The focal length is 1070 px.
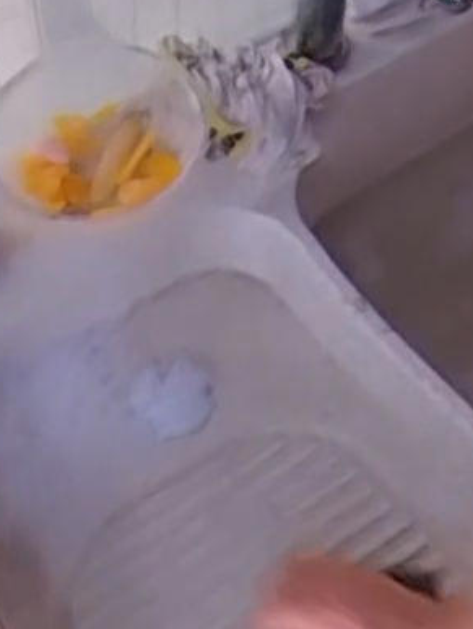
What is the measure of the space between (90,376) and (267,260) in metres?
0.156

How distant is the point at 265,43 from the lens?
777mm

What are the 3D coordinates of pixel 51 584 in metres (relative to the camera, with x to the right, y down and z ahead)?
(-0.116, 0.167, 0.690)

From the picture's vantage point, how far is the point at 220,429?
755 mm

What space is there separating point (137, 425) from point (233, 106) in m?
0.229

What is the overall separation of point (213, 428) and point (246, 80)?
0.240 m

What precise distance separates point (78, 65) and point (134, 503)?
0.290 metres

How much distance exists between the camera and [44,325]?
799mm

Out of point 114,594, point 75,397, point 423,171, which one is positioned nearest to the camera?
point 114,594

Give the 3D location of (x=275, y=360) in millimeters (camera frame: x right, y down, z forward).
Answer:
(28, 32, 787)

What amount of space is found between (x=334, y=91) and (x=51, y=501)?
13.38 inches

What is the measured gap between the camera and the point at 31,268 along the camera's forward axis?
0.791 metres

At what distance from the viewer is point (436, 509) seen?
70.0cm

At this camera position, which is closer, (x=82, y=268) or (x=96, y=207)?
(x=96, y=207)

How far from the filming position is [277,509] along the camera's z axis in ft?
2.333

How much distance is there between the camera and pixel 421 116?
86.0cm

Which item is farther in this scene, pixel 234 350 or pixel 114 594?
pixel 234 350

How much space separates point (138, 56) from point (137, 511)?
301 mm

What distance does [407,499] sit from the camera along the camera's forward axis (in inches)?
28.01

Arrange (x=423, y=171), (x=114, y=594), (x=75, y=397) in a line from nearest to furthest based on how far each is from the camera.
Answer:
(x=114, y=594) → (x=75, y=397) → (x=423, y=171)

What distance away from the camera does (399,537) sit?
69.0 cm

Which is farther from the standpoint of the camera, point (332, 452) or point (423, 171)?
point (423, 171)

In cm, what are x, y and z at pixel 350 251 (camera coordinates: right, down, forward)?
(9.3, -5.3, 88.7)
